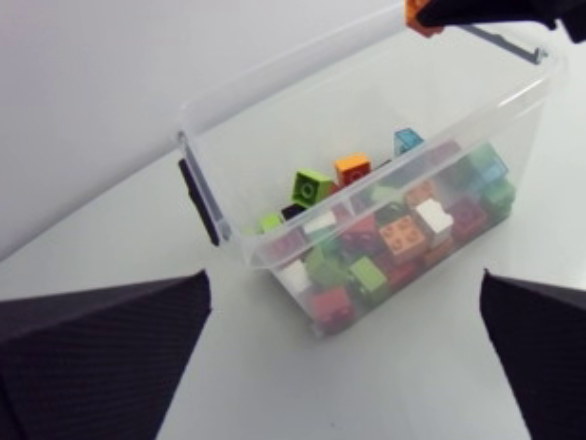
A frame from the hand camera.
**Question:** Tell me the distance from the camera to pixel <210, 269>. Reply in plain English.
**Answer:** Looks like 466 millimeters.

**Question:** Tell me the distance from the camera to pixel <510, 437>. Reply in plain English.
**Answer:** Looks like 271 millimeters.

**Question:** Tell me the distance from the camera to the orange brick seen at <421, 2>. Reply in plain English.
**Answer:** Looks like 224 millimeters.

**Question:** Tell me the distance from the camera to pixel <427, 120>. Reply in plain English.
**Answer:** Looks like 458 millimeters.

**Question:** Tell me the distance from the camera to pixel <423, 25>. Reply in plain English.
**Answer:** Looks like 226 millimeters.

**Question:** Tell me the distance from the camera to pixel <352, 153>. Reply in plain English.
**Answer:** Looks like 445 millimeters.

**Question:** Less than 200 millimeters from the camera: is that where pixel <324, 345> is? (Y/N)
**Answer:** N

